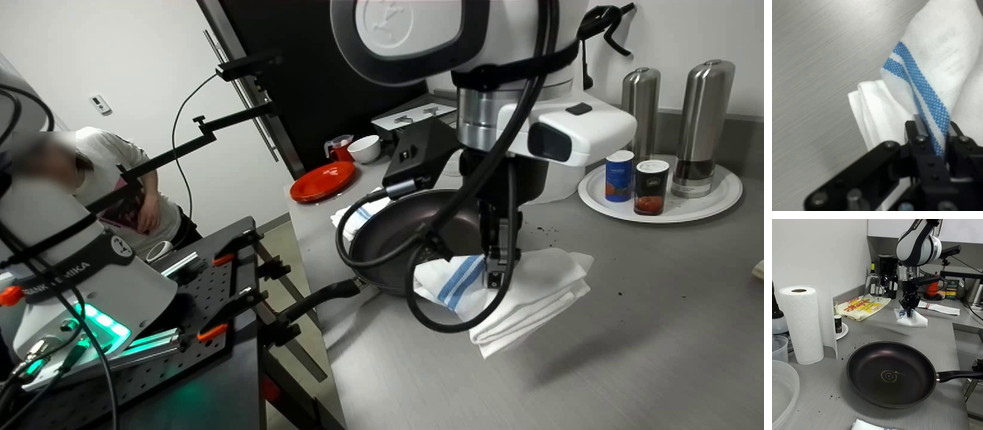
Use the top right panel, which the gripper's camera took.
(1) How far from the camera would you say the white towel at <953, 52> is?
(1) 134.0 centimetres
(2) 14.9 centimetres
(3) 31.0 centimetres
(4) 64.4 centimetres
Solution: 2
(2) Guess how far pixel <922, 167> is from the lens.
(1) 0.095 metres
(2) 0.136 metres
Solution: 1
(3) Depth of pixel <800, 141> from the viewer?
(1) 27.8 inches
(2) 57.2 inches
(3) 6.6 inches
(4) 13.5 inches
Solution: 4
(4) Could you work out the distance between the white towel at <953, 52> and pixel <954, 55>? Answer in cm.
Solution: 0.2 centimetres
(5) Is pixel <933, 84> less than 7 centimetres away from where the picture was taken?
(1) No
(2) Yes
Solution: 1
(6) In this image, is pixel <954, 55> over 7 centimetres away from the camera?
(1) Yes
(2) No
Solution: 1
